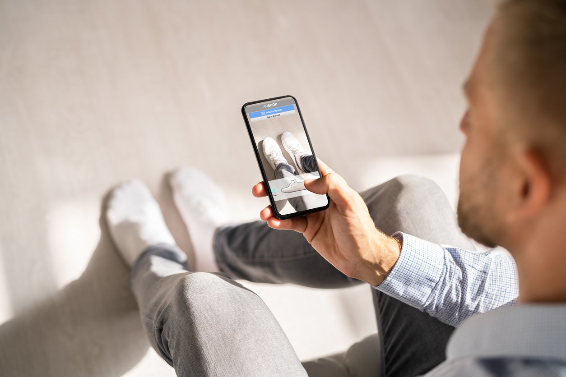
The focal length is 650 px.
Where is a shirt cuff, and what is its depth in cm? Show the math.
Location: (415, 271)
Endpoints: (404, 301), (425, 241)
Span in the image = sqrt((425 - 404)^2 + (301 - 241)^2) = 64 px
Real span: about 8.9 cm
Depth = focal length * real span / span in the image = 650 * 8.9 / 64 = 90.4 cm
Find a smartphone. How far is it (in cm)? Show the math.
Location: (283, 155)
Endpoints: (266, 98), (303, 214)
Span in the image = sqrt((303 - 266)^2 + (214 - 98)^2) = 122 px
Real span: about 17.6 cm
Depth = focal length * real span / span in the image = 650 * 17.6 / 122 = 93.8 cm
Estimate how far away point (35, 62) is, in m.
1.304
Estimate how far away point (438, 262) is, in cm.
90.7
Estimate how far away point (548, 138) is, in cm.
68.5
